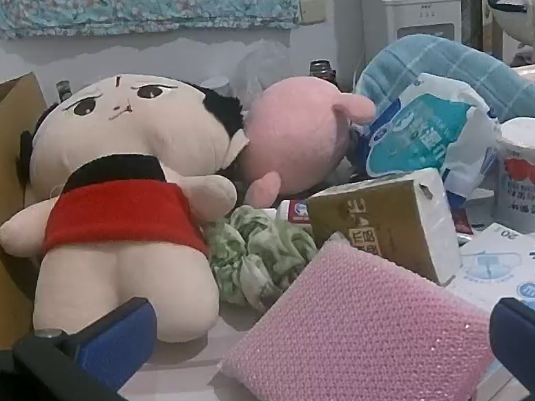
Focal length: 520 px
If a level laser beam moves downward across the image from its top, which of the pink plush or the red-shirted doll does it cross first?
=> The pink plush.
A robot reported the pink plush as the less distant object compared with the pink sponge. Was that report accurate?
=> No.
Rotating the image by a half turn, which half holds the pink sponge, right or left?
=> Left.
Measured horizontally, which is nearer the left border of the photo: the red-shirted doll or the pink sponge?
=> The red-shirted doll.
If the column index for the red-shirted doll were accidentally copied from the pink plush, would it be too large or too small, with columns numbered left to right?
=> Too large.
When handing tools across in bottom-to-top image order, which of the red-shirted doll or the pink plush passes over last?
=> The pink plush.
